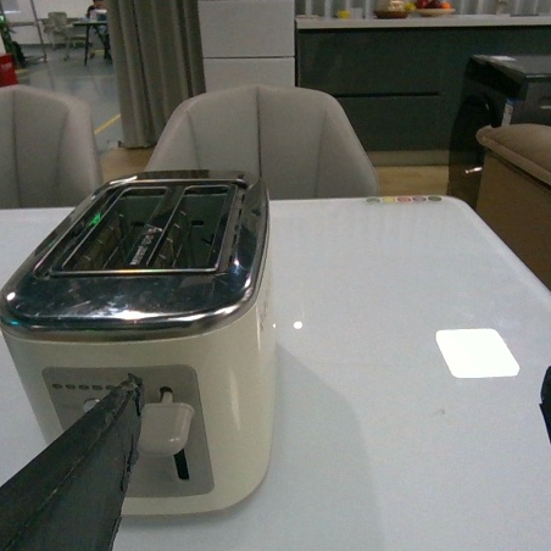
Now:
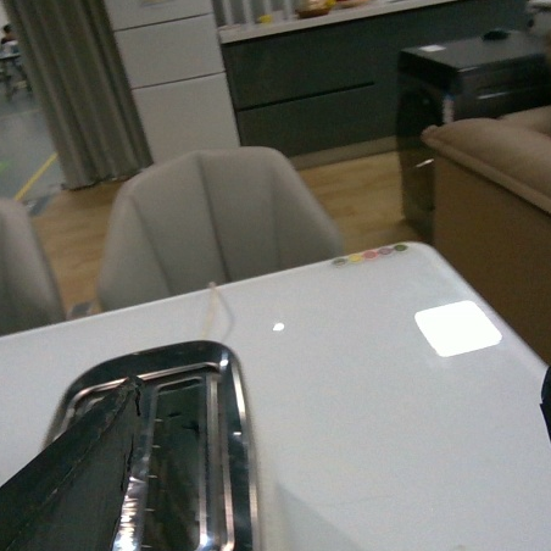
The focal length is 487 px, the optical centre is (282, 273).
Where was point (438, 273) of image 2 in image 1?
[467, 220]
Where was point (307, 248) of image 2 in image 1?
[344, 190]
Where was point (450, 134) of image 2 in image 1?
[504, 135]
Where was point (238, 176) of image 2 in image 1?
[291, 112]
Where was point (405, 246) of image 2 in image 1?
[440, 198]
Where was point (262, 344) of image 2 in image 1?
[285, 245]
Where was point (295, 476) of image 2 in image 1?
[294, 338]
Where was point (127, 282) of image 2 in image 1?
hidden
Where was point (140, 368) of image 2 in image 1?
[175, 174]
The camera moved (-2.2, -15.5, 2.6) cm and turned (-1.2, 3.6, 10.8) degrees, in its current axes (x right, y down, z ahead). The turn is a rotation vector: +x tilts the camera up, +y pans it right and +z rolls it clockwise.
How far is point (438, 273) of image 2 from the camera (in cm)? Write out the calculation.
Match in image 1: (467, 220)
Lens distortion: small
With the camera's turn undone = (467, 220) rotated by (1.2, -3.6, -10.8) degrees = (420, 181)
Shift in y = 181 - 273 = -92 px
Pixels from centre = 181 - 273 = -92 px
Depth = (focal length * move down - pixels from centre * move ahead) / shift = (487 * (-15.5) - (-92) * 2.6) / (-92) = (-7548.5 - (-239.2)) / (-92) = -7309.3 / (-92) = 79.4 cm
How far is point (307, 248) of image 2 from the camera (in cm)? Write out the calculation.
Match in image 1: (344, 190)
Lens distortion: small
With the camera's turn undone = (344, 190) rotated by (1.2, -3.6, -10.8) degrees = (296, 173)
Shift in y = 173 - 248 = -75 px
Pixels from centre = 173 - 273 = -100 px
Depth = (focal length * move down - pixels from centre * move ahead) / shift = (487 * (-15.5) - (-100) * 2.6) / (-75) = (-7548.5 - (-260)) / (-75) = -7288.5 / (-75) = 97.2 cm
